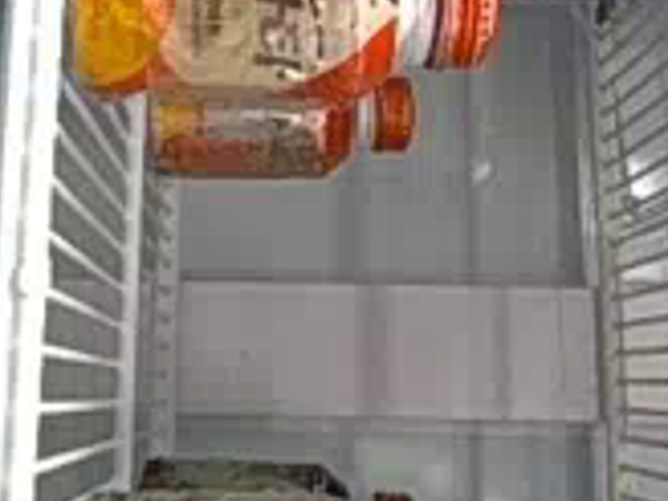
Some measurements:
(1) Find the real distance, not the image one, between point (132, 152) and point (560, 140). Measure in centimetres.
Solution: Approximately 34.0 centimetres.
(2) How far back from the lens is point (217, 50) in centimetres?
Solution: Approximately 26.3 centimetres.
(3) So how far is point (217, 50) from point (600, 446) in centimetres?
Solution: Approximately 42.2 centimetres.
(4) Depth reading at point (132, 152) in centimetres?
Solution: Approximately 40.0 centimetres.
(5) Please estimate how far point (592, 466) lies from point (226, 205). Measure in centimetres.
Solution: Approximately 29.4 centimetres.
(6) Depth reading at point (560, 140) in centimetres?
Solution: Approximately 63.0 centimetres.
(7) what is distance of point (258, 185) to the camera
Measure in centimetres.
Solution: Approximately 61.5 centimetres.
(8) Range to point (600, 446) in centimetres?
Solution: Approximately 58.4 centimetres.
